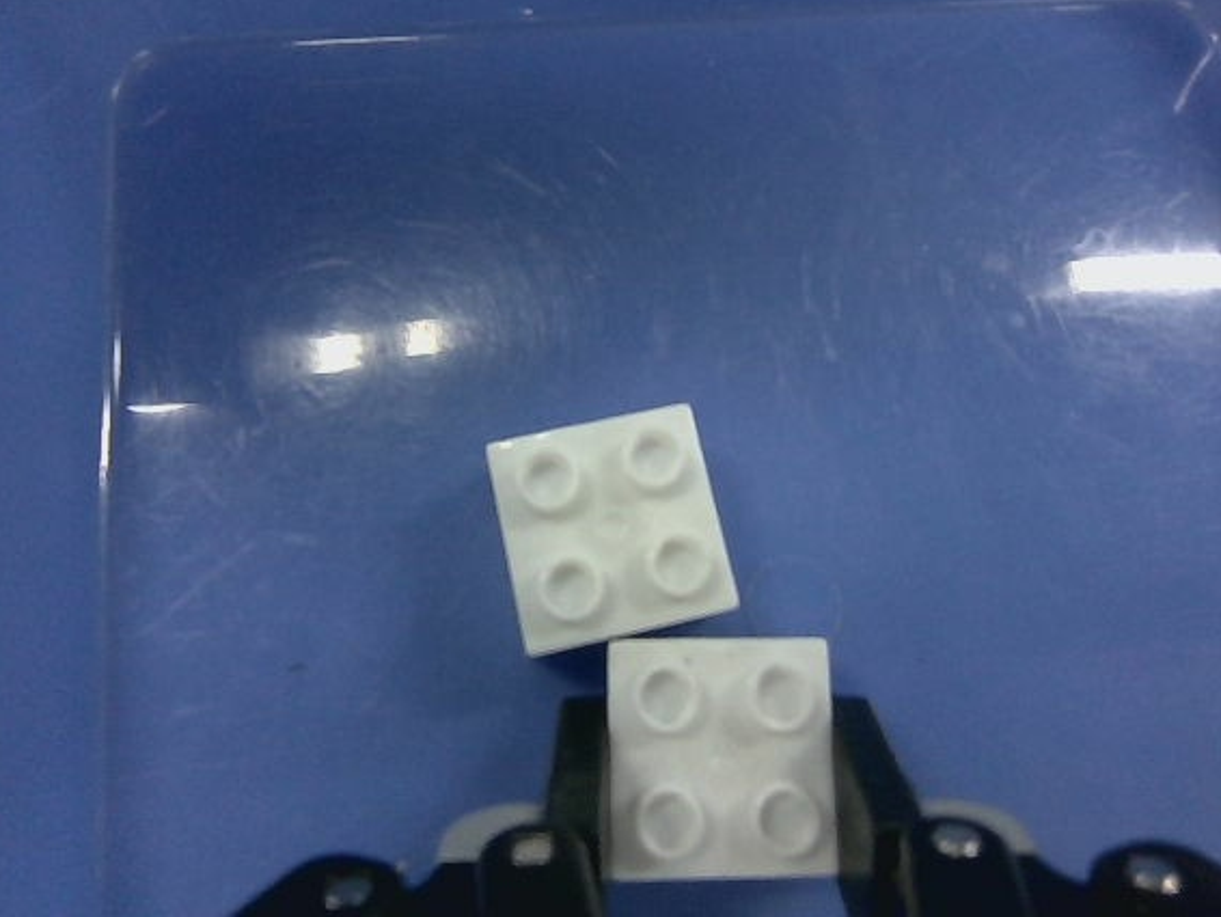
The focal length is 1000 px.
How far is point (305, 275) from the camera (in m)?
0.176
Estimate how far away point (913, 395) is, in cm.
17.9
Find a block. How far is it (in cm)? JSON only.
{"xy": [615, 544], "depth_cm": 14.8}
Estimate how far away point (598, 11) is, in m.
0.194
